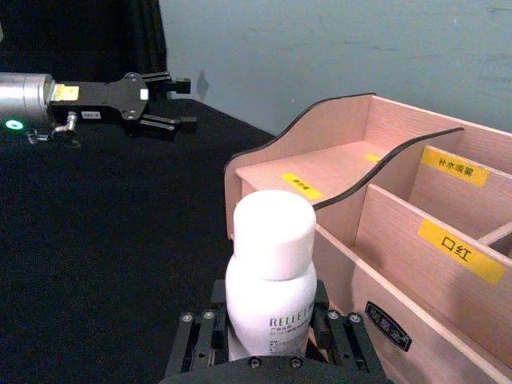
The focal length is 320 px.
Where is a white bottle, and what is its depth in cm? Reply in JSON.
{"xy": [270, 274], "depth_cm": 11.9}
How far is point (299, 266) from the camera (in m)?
0.121
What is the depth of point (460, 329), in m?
0.198
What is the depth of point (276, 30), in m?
0.541
